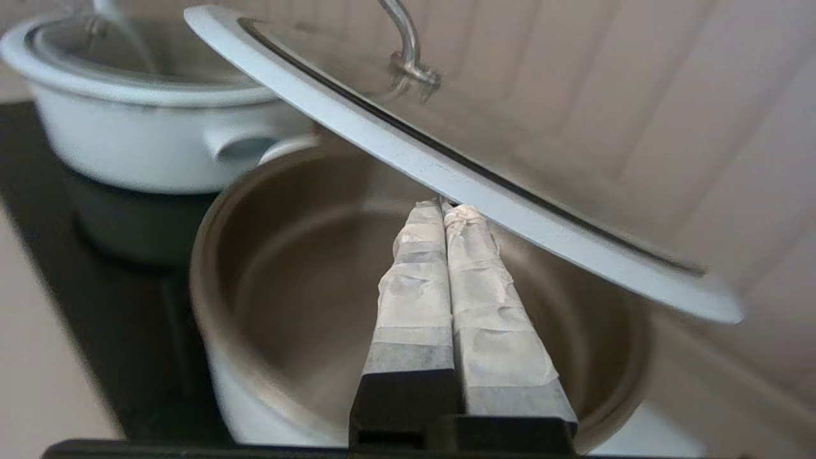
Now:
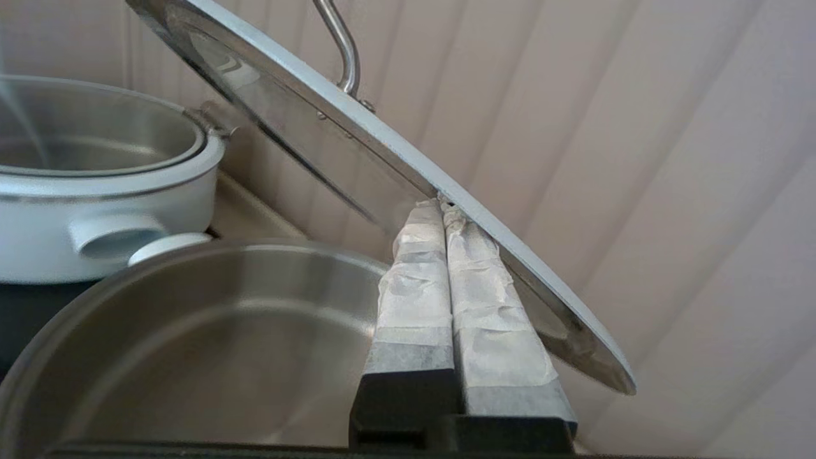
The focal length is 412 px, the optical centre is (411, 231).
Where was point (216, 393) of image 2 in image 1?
[347, 282]
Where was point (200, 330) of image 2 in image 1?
[326, 227]
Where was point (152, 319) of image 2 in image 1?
[287, 212]
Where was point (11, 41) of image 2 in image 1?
out of view
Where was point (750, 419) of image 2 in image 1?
out of view
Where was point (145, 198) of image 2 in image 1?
[262, 108]
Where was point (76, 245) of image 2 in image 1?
[212, 152]
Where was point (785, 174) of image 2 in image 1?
out of view
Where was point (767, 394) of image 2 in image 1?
out of view
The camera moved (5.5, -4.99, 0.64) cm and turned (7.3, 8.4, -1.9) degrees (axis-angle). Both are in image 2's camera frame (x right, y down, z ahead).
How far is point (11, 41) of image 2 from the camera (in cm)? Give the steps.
In image 1: out of view, so can't triangulate
Depth ≈ 70.9 cm
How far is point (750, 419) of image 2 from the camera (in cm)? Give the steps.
In image 1: out of view, so can't triangulate
Depth ≈ 34.1 cm
